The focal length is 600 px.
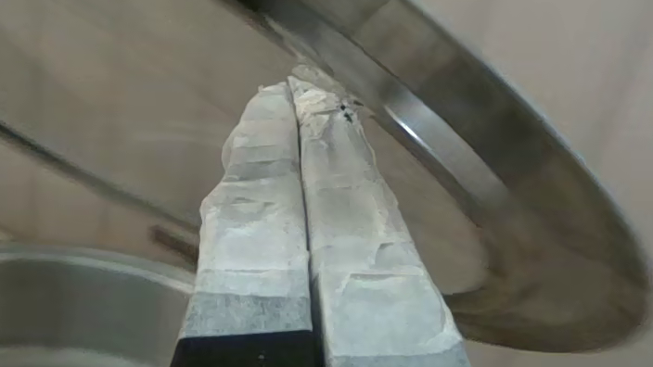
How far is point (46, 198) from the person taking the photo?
18.81 inches

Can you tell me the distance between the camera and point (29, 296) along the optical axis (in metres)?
0.335

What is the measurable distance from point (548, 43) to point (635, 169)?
82mm

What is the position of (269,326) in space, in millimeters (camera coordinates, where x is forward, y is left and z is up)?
(77, 7, -18)

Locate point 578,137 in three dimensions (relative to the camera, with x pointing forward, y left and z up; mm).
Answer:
(346, -136, 26)

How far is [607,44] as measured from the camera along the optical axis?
0.327 metres

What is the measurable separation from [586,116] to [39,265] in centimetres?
31.7

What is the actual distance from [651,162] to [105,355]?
12.92 inches

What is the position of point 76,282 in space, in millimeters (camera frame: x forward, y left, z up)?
(344, 148, -59)

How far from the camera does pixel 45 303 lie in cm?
34.0

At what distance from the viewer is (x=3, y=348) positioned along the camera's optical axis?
334mm

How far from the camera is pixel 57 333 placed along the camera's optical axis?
1.142ft

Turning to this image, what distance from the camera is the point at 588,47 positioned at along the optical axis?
329 mm

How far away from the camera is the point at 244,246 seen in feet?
0.286

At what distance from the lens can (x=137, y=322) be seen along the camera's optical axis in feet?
1.178
